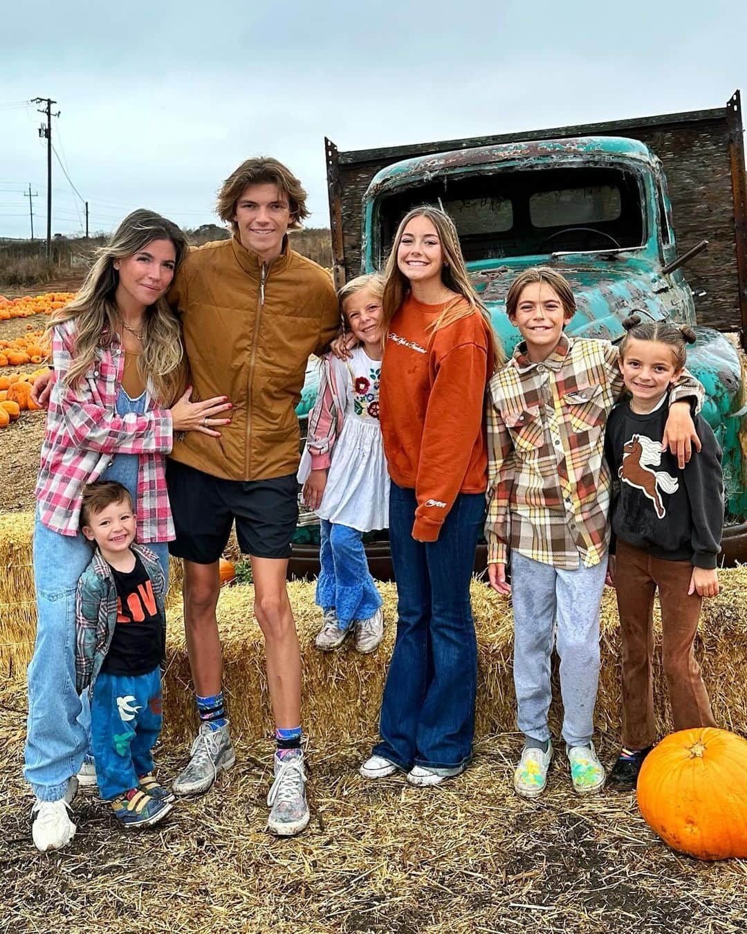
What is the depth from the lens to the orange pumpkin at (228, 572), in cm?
551.6
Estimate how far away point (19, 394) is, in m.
11.289
